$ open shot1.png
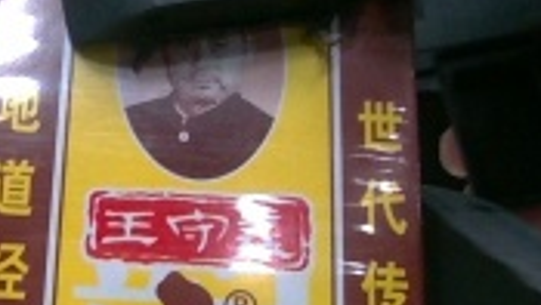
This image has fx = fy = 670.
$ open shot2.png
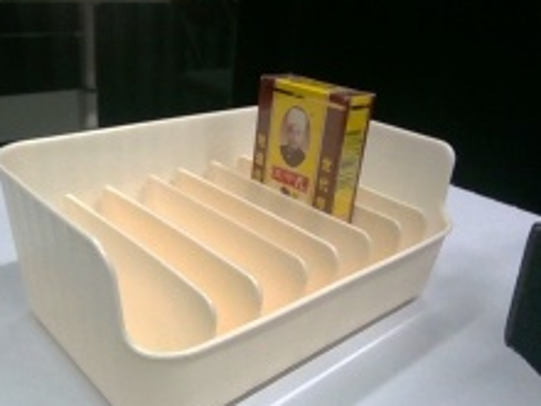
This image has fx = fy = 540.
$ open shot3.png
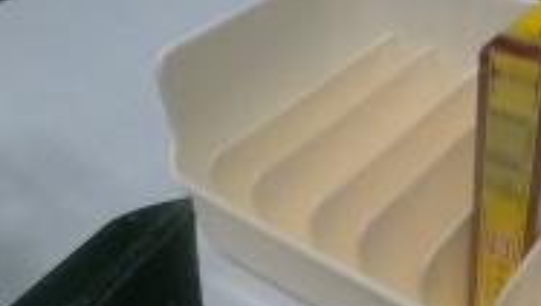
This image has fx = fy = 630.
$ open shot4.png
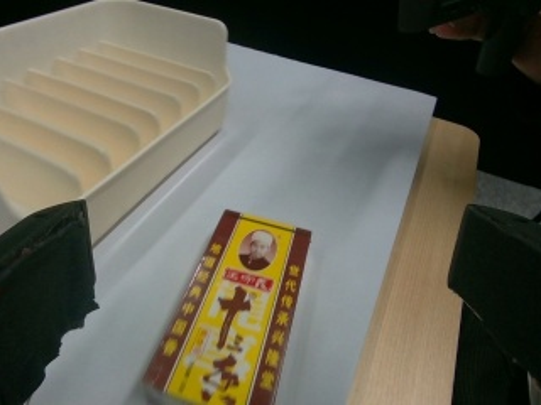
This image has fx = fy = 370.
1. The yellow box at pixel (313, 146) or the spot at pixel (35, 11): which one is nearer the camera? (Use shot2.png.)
the yellow box at pixel (313, 146)
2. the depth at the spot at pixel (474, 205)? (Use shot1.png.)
8.9 centimetres
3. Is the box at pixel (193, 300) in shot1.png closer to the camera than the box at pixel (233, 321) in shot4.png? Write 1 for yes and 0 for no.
1
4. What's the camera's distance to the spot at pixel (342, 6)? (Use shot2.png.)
115.2 centimetres
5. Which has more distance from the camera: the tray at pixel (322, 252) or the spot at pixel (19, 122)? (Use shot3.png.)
the spot at pixel (19, 122)
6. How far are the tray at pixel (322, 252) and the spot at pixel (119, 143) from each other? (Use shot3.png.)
20.4 centimetres
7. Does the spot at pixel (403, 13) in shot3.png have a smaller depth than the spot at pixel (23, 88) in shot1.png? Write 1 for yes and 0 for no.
0
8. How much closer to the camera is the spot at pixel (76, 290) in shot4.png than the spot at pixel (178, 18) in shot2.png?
234.0 centimetres
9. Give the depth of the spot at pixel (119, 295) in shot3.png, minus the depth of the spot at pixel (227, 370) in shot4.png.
-9.4 centimetres
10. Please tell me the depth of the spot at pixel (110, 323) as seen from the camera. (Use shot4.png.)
19.8 centimetres
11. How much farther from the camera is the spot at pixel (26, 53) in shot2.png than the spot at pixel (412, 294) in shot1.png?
174.6 centimetres
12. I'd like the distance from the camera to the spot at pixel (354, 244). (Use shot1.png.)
8.0 centimetres
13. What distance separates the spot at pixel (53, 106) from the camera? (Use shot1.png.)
7.8 centimetres
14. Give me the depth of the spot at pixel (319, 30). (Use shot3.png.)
32.5 centimetres
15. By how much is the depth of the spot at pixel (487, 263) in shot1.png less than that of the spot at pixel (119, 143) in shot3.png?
32.0 centimetres
